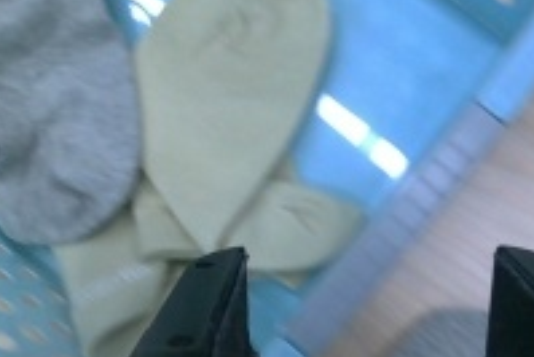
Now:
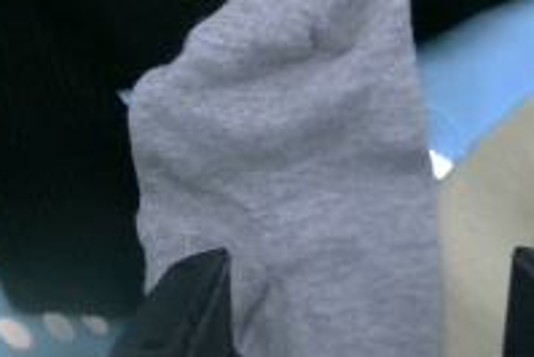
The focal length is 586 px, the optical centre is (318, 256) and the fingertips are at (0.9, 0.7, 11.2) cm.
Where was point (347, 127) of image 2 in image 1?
[56, 16]
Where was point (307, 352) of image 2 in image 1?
[64, 166]
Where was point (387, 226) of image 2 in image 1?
[99, 77]
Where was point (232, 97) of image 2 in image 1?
out of view
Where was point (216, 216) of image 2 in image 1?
out of view
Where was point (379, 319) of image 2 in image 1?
[103, 134]
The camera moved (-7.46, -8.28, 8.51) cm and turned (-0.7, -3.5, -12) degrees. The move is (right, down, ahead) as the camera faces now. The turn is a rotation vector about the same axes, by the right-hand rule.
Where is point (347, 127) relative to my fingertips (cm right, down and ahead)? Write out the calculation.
Match in image 1: (56, 16)
Lens distortion: small
With the camera's turn undone = (56, 16) rotated by (0.7, 3.5, 12) degrees = (151, -32)
Disparity in x = 151 - 347 = -196 px
Pixels from centre = 151 - 318 = -167 px
Depth = (focal length * move right - pixels from centre * move ahead) / disparity = (586 * (-7.46) - (-167) * 8.51) / (-196) = (-4371.56 - (-1421.17)) / (-196) = -2950.39 / (-196) = 15.1 cm
Right of the camera = (x - centre x) * depth / focal length = (347 - 318) * 15.1 / 586 = 0.7 cm
Down from the camera = (y - centre y) * depth / focal length = (127 - 256) * 15.1 / 586 = -3.3 cm
Offset = (right, down, depth) - fingertips = (0.7, -3.3, 15.1) - (0.9, 0.7, 11.2) = (-0.2, -4.0, 3.9) cm
Would closing now pinch that exact spot? no
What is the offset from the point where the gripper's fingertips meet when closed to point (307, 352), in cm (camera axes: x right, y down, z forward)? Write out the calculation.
Match in image 1: (64, 166)
Lens distortion: small
With the camera's turn undone = (64, 166) rotated by (0.7, 3.5, 12) degrees = (129, 115)
Disparity in y = 115 - 352 = -237 px
Pixels from centre = 115 - 256 = -141 px
Depth = (focal length * move down - pixels from centre * move ahead) / disparity = (586 * (-8.28) - (-141) * 8.51) / (-237) = (-4852.08 - (-1199.91)) / (-237) = -3652.17 / (-237) = 15.4 cm
Right of the camera = (x - centre x) * depth / focal length = (307 - 318) * 15.4 / 586 = -0.3 cm
Down from the camera = (y - centre y) * depth / focal length = (352 - 256) * 15.4 / 586 = 2.5 cm
Offset = (right, down, depth) - fingertips = (-0.3, 2.5, 15.4) - (0.9, 0.7, 11.2) = (-1.2, 1.8, 4.2) cm
Would closing now pinch that exact spot? no
